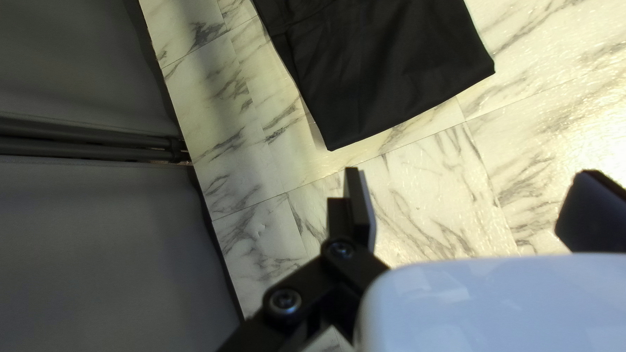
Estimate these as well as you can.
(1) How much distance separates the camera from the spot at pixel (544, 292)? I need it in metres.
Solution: 0.069 m.
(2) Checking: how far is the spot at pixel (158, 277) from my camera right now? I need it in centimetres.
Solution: 51.9 cm.
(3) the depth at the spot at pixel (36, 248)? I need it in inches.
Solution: 15.1 in.
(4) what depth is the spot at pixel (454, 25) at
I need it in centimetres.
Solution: 51.5 cm.
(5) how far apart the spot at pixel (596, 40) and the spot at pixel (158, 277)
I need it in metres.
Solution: 0.692 m.
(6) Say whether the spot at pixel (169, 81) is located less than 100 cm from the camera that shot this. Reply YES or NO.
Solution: YES.
